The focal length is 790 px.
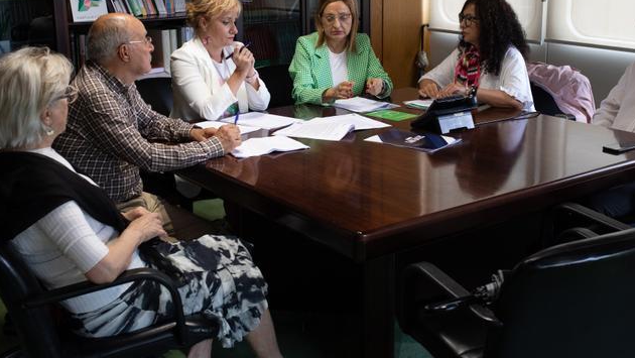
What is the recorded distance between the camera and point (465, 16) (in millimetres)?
3607

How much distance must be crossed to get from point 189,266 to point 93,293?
29 centimetres

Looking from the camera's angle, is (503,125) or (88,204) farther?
(503,125)

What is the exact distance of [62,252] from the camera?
1843 mm

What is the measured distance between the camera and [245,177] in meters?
2.39

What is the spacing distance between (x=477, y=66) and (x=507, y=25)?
23 centimetres

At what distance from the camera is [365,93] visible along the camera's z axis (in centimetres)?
386

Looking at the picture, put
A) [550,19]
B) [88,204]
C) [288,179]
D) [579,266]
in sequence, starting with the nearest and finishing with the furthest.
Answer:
1. [579,266]
2. [88,204]
3. [288,179]
4. [550,19]

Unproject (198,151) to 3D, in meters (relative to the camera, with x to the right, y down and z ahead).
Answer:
(-0.39, -0.09, 2.57)

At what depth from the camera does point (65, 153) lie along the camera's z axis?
8.54 feet

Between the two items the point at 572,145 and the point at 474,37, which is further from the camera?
the point at 474,37

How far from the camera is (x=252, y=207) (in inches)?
90.6

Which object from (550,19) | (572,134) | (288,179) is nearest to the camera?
(288,179)

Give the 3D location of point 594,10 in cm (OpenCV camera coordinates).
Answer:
(157, -96, 444)

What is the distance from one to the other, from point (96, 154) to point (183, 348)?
844mm

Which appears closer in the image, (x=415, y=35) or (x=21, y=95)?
(x=21, y=95)

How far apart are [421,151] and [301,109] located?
94 centimetres

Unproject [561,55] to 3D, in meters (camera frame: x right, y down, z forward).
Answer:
(1.45, -0.73, 4.65)

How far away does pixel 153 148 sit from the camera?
8.30ft

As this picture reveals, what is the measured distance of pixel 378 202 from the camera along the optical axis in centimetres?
213

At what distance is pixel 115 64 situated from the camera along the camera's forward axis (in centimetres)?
262

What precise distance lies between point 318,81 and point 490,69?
32.6 inches

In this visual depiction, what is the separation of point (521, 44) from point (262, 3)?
1778 mm
